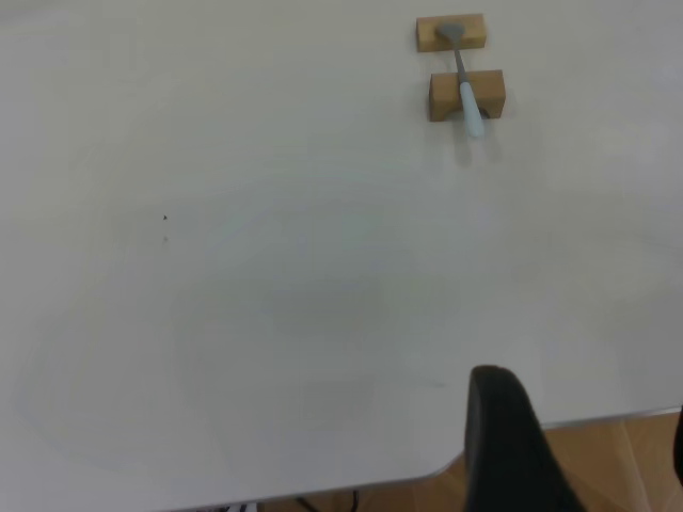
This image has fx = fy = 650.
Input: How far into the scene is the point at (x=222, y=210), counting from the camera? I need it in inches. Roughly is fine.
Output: 22 in
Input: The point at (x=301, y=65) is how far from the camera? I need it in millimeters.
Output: 623 mm
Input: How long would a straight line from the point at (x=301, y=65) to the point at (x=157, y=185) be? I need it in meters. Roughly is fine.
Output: 0.18 m
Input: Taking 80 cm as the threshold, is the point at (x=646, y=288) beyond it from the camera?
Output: no
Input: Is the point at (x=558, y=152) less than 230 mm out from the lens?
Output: no
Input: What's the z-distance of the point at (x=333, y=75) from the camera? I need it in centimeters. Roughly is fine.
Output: 62 cm
